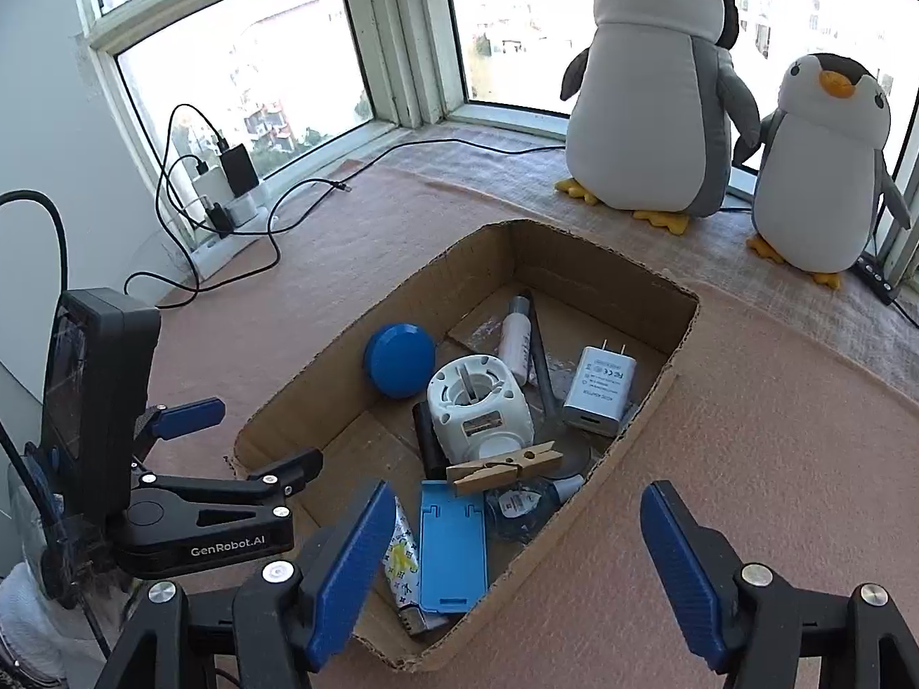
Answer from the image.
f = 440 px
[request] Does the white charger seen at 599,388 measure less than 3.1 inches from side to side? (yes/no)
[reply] yes
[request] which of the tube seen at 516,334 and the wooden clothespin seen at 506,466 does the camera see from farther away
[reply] the tube
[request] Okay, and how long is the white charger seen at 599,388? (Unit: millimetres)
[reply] 52 millimetres
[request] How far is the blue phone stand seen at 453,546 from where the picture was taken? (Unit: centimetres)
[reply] 22.1 centimetres
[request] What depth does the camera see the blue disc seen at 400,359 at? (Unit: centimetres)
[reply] 28.0 centimetres
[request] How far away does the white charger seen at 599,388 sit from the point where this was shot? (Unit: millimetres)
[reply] 256 millimetres
